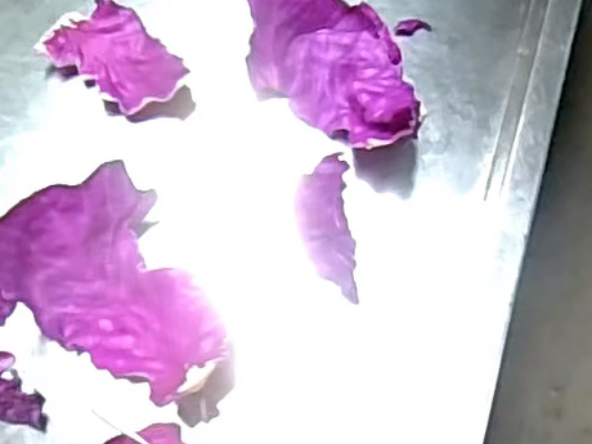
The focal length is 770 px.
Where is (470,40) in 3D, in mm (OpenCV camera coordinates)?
(122, -127, 535)

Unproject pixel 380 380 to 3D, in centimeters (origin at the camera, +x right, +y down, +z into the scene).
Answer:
(5.1, 9.5, 46.2)

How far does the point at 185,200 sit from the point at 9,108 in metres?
0.134

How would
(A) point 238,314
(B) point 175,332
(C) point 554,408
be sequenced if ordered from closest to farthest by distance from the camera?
(B) point 175,332 → (A) point 238,314 → (C) point 554,408

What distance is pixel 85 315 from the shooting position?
0.462 m

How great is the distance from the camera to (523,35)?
0.536m

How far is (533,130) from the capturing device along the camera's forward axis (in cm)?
47.5

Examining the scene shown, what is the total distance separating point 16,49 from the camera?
53.7cm

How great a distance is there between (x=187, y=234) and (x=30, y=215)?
10.4 centimetres

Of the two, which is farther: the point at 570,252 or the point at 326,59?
the point at 570,252

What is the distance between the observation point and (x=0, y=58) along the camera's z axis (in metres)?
0.536

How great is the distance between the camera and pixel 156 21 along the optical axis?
0.541 m

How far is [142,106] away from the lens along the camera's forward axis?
0.498 m

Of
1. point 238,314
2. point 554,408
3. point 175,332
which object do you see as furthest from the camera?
point 554,408

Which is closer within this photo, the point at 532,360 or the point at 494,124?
the point at 494,124

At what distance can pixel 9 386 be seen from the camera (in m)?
0.458

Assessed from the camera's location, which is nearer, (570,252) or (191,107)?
(191,107)

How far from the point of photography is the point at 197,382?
16.00 inches

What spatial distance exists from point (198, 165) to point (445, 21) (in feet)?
0.660

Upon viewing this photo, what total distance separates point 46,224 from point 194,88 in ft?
0.461

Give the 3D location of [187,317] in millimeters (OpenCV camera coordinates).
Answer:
(-62, 55, 446)

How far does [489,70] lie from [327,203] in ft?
0.522

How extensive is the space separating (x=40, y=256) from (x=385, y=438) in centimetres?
22.6
